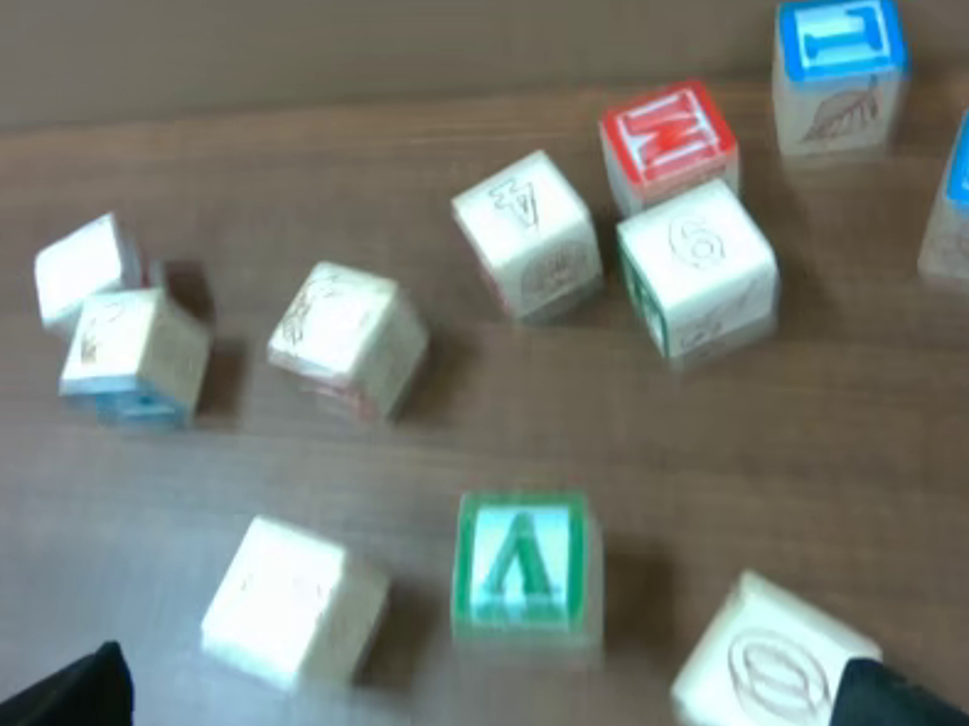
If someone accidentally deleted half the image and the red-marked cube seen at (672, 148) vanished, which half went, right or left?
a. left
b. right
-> b. right
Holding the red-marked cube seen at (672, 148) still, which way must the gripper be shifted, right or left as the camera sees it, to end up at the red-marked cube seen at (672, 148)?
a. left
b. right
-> b. right
